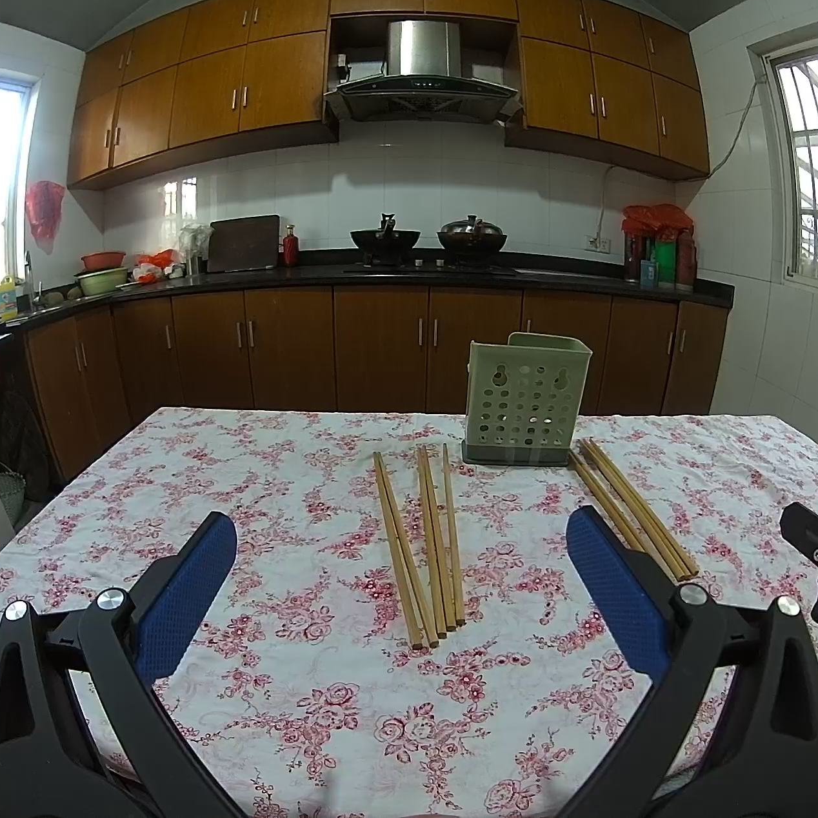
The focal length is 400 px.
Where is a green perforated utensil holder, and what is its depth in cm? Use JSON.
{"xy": [526, 385], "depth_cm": 41.3}
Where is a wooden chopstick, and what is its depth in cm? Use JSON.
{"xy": [448, 487], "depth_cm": 40.2}
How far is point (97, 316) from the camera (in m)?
1.43
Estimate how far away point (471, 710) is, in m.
0.18
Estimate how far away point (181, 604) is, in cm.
7.6
